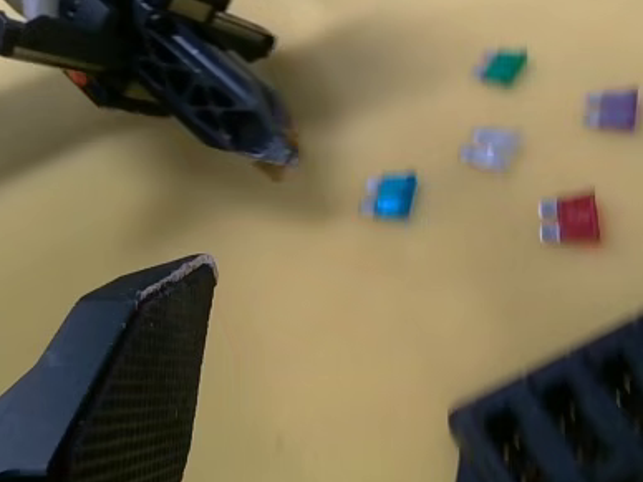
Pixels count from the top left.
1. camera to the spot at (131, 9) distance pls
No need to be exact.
0.26 m
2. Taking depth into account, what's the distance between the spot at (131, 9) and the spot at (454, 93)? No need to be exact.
0.13 m
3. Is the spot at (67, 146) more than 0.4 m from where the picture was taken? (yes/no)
no
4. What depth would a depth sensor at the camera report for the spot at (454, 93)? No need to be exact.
0.26 m
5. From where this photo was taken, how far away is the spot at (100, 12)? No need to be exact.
0.25 m
